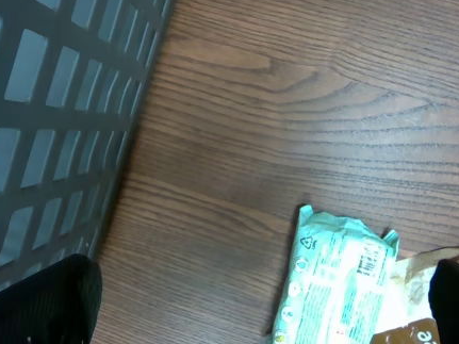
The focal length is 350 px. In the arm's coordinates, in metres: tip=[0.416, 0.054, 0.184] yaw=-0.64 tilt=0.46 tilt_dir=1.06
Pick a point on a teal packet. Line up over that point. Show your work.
Teal packet: at (342, 259)
Spot straight below the gripper: (273, 194)
Offset right in the image ≈ 0.052 m
Offset up in the image ≈ -0.045 m
Image right, in the arm's axes = (cos(yaw), sin(yaw)) = (cos(-0.64), sin(-0.64)) = (0.802, -0.597)
Image up, in the arm's axes = (-sin(yaw), cos(yaw)) = (0.597, 0.802)
Move = offset right × image right + offset up × image up = 0.052 × (0.802, -0.597) + (-0.045) × (0.597, 0.802) = (0.015, -0.067) m
New position = tip + move = (0.416, 0.054) + (0.015, -0.067) = (0.431, -0.013) m
Distance to move = √(0.015² + (-0.067)²) = 0.069 m
Lined up to begin with (within 0.02 m)? 0.069 ≥ 0.02, so no
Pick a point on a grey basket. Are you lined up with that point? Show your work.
Grey basket: at (42, 30)
Spot straight below the gripper: (273, 194)
Offset right in the image ≈ -0.085 m
Offset up in the image ≈ 0.079 m
Image right, in the arm's axes = (cos(yaw), sin(yaw)) = (cos(-0.64), sin(-0.64)) = (0.802, -0.597)
Image up, in the arm's axes = (-sin(yaw), cos(yaw)) = (0.597, 0.802)
Move = offset right × image right + offset up × image up = -0.085 × (0.802, -0.597) + 0.079 × (0.597, 0.802) = (-0.021, 0.114) m
New position = tip + move = (0.416, 0.054) + (-0.021, 0.114) = (0.395, 0.168) m
Distance to move = √((-0.021)² + 0.114²) = 0.116 m
Lined up (within 0.02 m)? 0.116 ≥ 0.02, so no
